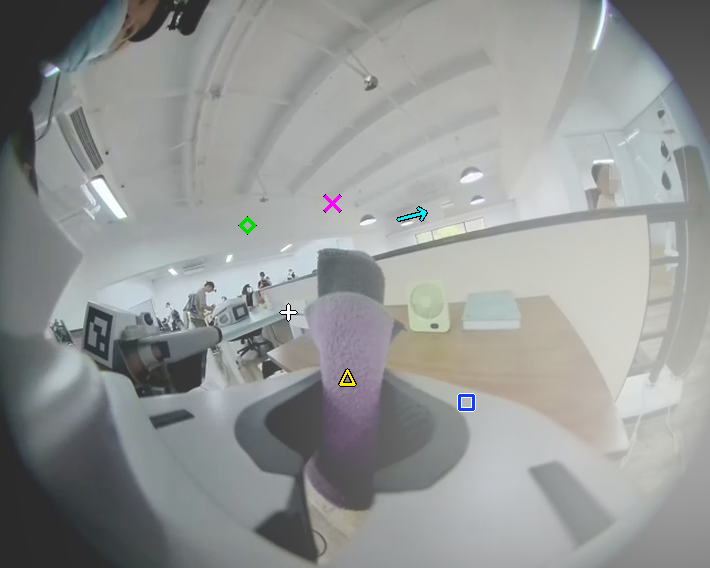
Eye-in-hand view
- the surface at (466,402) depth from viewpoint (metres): 0.05
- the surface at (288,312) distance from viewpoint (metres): 1.40
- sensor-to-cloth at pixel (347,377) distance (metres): 0.08
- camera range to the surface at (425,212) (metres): 5.78
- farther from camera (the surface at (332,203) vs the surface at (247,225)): surface at (332,203)
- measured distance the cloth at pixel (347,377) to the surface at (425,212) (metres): 6.86
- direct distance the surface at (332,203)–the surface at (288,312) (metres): 4.80
